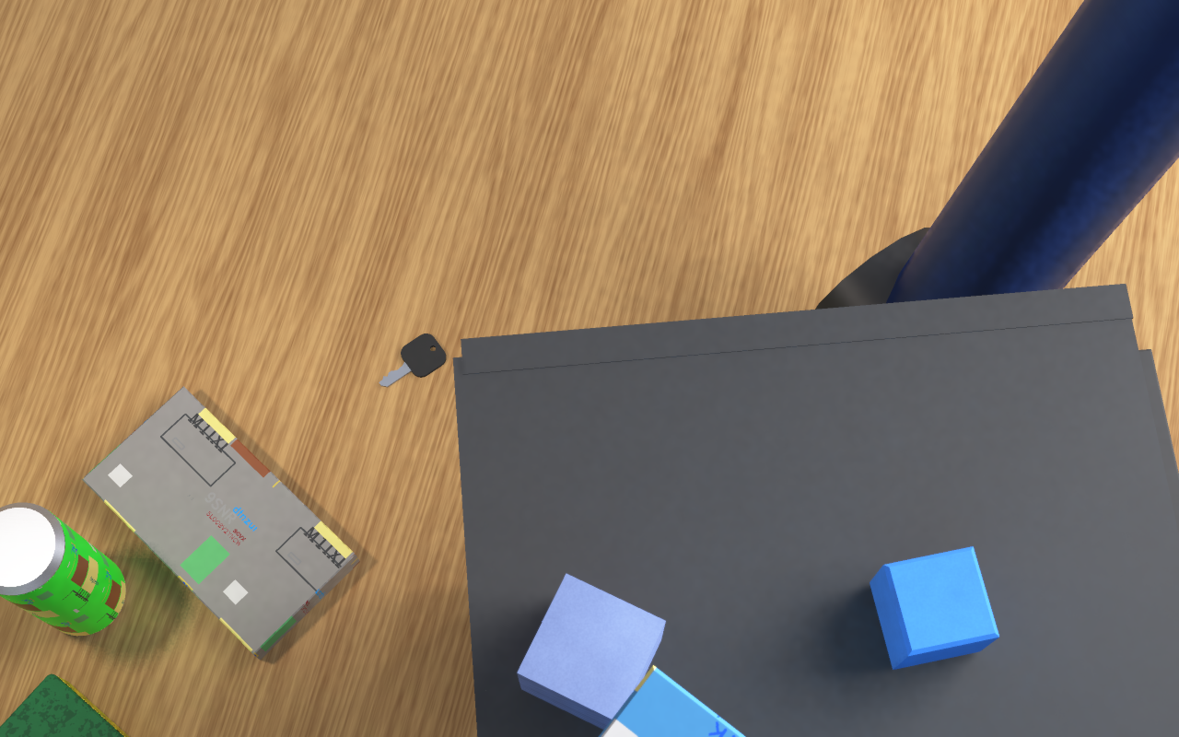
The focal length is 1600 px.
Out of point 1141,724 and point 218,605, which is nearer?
point 1141,724

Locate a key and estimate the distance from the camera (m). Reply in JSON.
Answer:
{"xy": [417, 359], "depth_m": 1.068}

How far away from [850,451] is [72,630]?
58.2 cm

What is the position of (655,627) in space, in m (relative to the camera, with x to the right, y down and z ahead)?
(0.022, 0.088, 0.542)

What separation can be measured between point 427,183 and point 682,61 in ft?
0.669

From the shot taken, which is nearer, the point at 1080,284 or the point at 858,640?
the point at 858,640

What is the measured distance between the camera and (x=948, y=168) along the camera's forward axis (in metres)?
1.119

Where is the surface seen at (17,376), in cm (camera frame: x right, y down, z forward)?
(-38.0, 0.5, 106.7)

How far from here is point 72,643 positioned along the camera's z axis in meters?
1.008

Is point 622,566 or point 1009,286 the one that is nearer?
point 622,566

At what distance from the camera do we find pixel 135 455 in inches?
40.42

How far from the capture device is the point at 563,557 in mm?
588

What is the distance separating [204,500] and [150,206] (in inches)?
8.83

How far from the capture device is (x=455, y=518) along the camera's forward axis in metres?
1.035

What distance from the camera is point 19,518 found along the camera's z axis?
0.897 m

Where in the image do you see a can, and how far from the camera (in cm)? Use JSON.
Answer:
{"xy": [56, 572], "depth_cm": 89.3}

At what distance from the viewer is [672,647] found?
1.894ft

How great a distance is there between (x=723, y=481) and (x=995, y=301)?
129 mm

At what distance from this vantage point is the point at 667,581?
58.5cm
